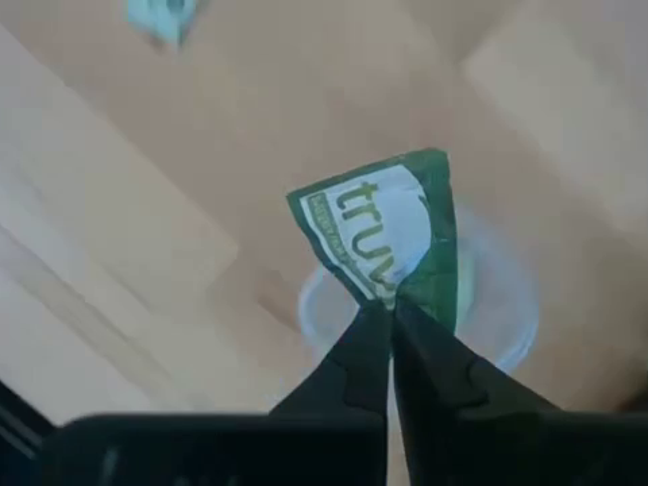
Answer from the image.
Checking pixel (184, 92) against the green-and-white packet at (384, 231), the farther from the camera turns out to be pixel (184, 92).
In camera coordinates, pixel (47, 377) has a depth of 290 millimeters.
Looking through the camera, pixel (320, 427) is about 34 millimeters away.
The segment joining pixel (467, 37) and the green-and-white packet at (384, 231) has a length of 131 millimeters.
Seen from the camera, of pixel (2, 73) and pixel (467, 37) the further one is pixel (2, 73).
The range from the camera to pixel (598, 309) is 213 millimeters.
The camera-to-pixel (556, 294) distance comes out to 215 millimeters.
